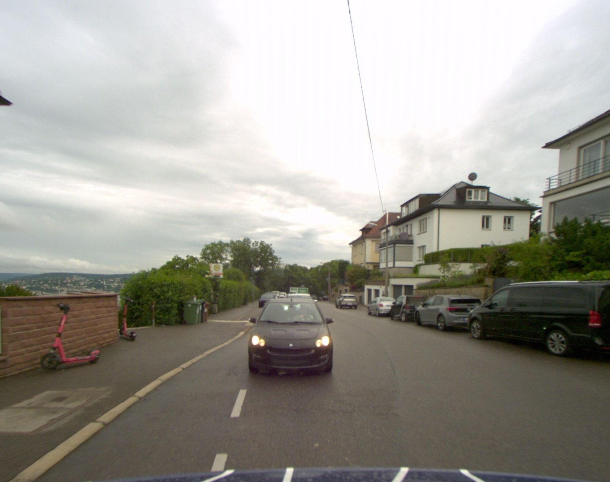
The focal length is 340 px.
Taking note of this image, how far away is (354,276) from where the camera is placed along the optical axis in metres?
51.9

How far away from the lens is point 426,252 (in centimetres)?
4078

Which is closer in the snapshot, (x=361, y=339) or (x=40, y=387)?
(x=40, y=387)

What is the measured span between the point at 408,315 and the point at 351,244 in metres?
56.0

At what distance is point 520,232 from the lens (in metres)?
39.3

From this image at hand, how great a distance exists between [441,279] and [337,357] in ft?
74.5

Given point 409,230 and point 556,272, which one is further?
point 409,230

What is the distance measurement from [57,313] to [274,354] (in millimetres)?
4117

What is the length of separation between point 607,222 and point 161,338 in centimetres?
2163

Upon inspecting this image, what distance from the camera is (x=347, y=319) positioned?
841 inches

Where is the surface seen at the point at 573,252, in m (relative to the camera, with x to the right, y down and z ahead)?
(12.06, 0.61, 15.97)

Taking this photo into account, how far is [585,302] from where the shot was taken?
8.01 m

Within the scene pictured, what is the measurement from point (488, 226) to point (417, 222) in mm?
7635

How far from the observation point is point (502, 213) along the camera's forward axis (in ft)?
129

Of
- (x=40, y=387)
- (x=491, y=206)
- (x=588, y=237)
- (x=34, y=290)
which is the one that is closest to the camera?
(x=40, y=387)

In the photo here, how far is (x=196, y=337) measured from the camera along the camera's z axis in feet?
37.1

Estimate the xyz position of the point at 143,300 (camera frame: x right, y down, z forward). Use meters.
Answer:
(-6.71, 2.47, 13.53)

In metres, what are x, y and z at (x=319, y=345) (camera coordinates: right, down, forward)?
(0.28, 2.11, 6.58)

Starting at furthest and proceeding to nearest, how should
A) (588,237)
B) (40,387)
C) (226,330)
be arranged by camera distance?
(588,237), (226,330), (40,387)

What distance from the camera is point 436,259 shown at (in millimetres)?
32524

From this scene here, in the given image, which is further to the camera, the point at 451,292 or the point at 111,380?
the point at 451,292

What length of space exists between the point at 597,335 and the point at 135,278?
603 inches

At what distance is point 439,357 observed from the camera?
8.67 m
